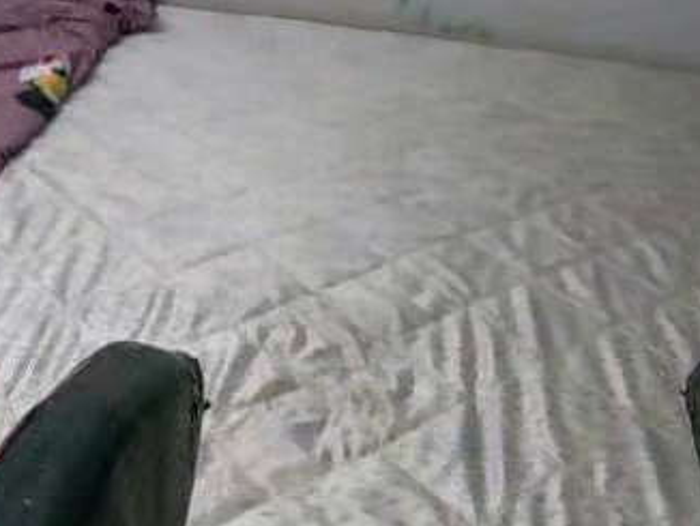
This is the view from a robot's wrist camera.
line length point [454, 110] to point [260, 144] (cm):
29.2
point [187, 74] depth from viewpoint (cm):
120.7
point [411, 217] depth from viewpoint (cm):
92.2
